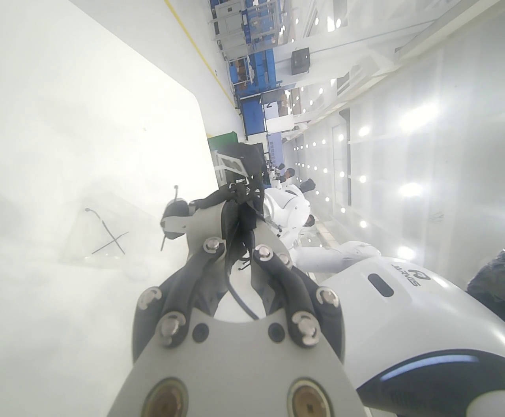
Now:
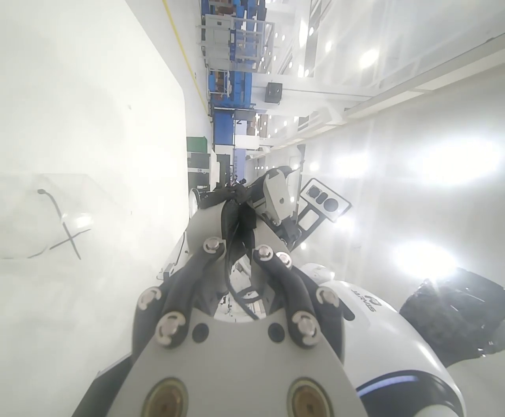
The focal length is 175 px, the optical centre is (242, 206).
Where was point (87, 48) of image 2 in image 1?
[100, 95]
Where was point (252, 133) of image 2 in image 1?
[285, 113]
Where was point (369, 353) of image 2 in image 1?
[409, 329]
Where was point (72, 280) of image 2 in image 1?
[122, 269]
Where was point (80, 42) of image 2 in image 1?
[94, 93]
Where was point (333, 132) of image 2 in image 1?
[383, 83]
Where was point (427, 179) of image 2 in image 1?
out of view
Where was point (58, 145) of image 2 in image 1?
[93, 175]
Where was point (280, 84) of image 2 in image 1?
[306, 49]
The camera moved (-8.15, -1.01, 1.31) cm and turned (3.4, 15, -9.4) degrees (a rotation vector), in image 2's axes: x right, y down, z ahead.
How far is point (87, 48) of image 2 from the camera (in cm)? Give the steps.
Same point in image 1: (100, 95)
Lens distortion: small
With the camera's turn undone = (100, 95) rotated by (-3.4, -15, 9.4) degrees = (39, 49)
Parallax in x = 39 − 87 = -48 px
Pixels from centre = 39 − 242 = -203 px
Depth = (focal length × move right − pixels from centre × move ahead) ÷ parallax = (175 × (-8.15) − (-203) × 1.31) ÷ (-48) = (-1426.25 − (-265.93)) ÷ (-48) = -1160.32 ÷ (-48) = 24.2 cm
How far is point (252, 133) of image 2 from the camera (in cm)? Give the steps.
Same point in image 1: (285, 113)
Lens distortion: small
With the camera's turn undone = (285, 113) rotated by (-3.4, -15, 9.4) degrees = (251, 133)
Parallax in x = 251 − 252 = -1 px, too small to triangulate
Estimated depth ≈ 586.5 cm
